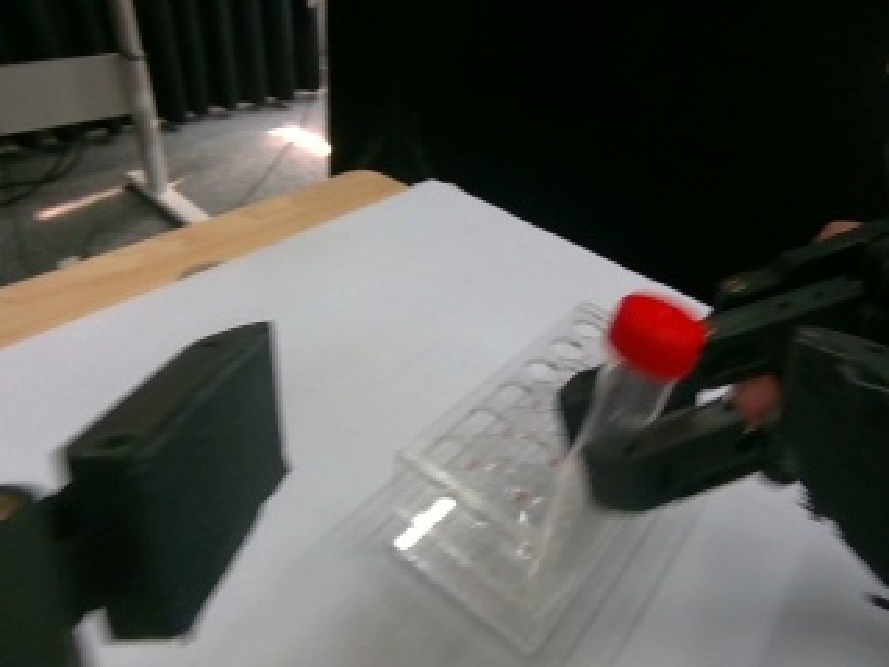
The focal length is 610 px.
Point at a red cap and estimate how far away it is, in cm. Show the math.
Pixel: (657, 337)
Edges: (616, 317), (695, 357)
Size in the image = √((695 - 616)² + (357 - 317)²) = 89 px
Physical size ≈ 2.0 cm
Distance from the camera = focal length · physical size / size in the image = 610 · 2.0 / 89 = 13.7 cm
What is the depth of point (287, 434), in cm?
33.7
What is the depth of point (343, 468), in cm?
32.3
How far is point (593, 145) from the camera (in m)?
1.219
